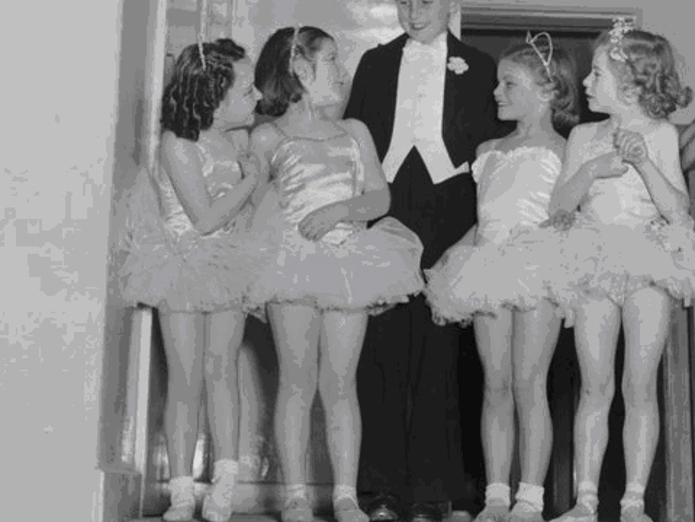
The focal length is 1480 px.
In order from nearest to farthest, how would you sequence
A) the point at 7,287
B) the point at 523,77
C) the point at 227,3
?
the point at 7,287 < the point at 523,77 < the point at 227,3

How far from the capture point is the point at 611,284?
309 cm

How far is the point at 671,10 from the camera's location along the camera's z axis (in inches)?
199

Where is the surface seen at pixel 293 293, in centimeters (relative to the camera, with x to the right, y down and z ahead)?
(-11, 7, 316)

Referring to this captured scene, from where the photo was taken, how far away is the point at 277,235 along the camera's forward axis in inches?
127

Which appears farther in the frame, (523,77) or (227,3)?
(227,3)

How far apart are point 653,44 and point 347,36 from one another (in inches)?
50.4

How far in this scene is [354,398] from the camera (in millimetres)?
3224

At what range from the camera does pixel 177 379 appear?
10.6 feet

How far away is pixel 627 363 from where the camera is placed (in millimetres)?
3096

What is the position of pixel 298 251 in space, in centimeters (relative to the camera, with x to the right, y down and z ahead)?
(-11, -2, 320)

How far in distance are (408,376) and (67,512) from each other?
0.94 metres

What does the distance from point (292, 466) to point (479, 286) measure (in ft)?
1.83

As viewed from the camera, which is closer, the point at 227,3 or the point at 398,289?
the point at 398,289

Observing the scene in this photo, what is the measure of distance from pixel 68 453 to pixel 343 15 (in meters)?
1.91

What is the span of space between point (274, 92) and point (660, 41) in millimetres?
882

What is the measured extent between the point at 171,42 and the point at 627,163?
1204 millimetres

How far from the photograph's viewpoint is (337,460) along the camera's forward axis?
10.5 ft

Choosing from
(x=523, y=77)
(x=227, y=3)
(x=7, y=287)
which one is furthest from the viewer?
(x=227, y=3)

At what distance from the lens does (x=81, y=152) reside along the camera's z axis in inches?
116

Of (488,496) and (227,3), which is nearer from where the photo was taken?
(488,496)

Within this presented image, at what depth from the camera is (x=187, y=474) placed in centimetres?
321

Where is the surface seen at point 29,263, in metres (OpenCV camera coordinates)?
(-0.62, 0.00, 2.91)
